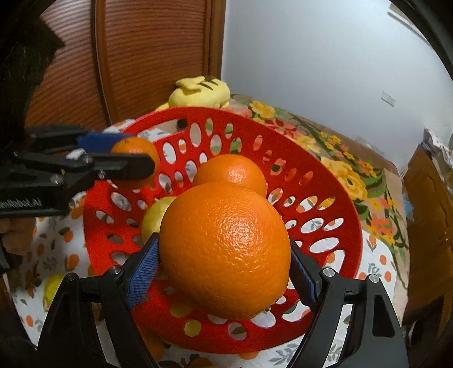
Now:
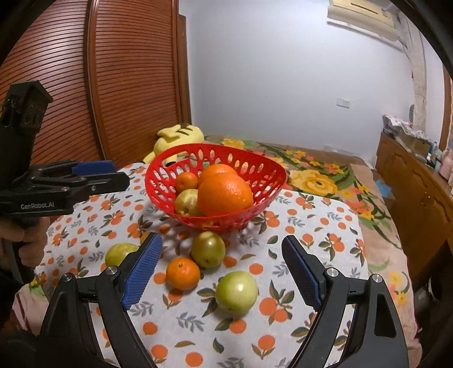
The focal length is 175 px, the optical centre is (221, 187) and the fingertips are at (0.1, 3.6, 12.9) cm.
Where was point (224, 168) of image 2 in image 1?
[243, 166]
